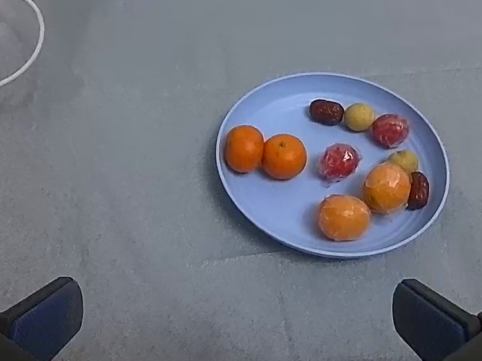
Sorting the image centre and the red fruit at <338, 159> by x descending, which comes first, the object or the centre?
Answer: The object.
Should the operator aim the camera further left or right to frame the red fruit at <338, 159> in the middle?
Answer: Right.
